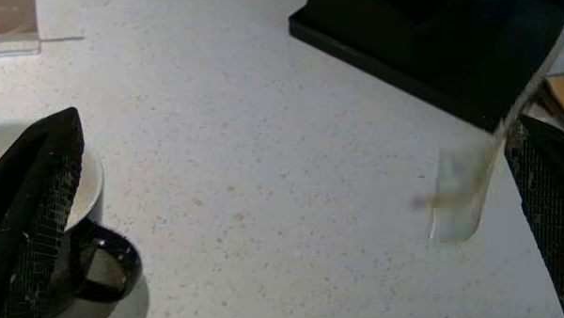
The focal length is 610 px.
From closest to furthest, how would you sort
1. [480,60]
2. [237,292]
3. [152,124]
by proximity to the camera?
1. [237,292]
2. [152,124]
3. [480,60]

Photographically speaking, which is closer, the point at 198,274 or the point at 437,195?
the point at 198,274

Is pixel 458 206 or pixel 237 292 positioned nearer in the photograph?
pixel 237 292

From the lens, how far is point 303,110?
0.533 meters

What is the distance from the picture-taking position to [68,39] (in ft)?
1.755

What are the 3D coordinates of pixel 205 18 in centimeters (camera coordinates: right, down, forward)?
(-7.6, -13.9, 59.8)

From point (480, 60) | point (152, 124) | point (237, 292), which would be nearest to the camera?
point (237, 292)

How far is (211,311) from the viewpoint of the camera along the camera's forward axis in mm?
380

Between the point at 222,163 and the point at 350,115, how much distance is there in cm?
13.5

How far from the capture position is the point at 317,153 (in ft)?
1.638

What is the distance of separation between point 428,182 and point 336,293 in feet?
0.471

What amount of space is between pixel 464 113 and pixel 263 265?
0.856ft

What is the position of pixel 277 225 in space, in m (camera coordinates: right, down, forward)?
(-0.003, 0.047, 0.439)

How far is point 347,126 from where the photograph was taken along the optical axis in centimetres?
53.1

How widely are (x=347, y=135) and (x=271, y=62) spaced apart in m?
0.107

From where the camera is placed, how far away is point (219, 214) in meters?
0.435

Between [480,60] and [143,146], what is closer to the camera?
[143,146]

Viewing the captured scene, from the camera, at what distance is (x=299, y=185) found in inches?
18.51

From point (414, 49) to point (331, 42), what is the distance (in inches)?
3.12

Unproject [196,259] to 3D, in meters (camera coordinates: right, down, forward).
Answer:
(-0.057, 0.066, 0.404)

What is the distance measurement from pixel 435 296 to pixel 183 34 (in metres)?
0.327

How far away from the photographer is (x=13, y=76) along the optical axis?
1.604ft

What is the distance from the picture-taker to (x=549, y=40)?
684mm
